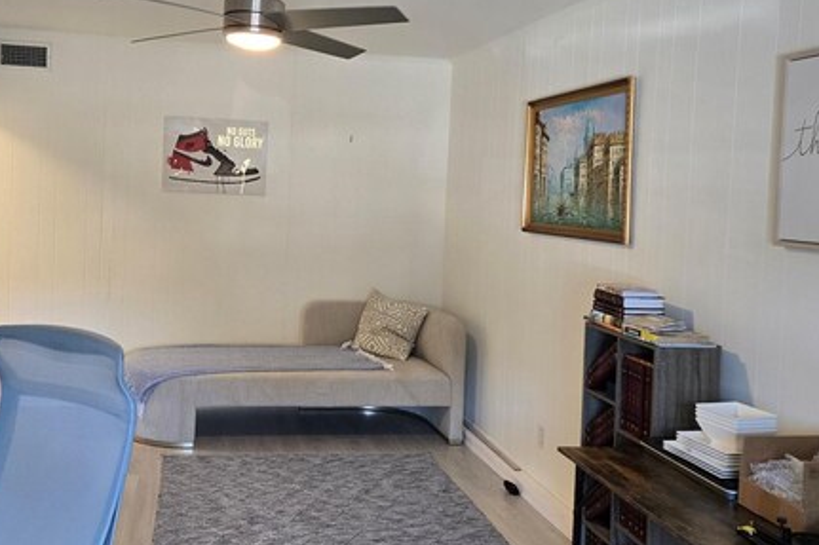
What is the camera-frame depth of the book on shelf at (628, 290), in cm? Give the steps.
Edge pixels: (595, 288), (659, 293)
Actual size across the view ~ 25.6 cm
Size in the image = sqrt((659 - 595)**2 + (293 - 288)**2) = 64 px
Focal length ~ 760 px
Distance from the camera = focal length * actual size / size in the image = 760 * 25.6 / 64 = 304.0 cm
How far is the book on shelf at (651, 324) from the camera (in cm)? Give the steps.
Edge pixels: (622, 326), (686, 326)
Actual size across the view ~ 23.7 cm
Size in the image = 686 - 622 = 64 px
Distance from the camera = focal length * actual size / size in the image = 760 * 23.7 / 64 = 281.4 cm
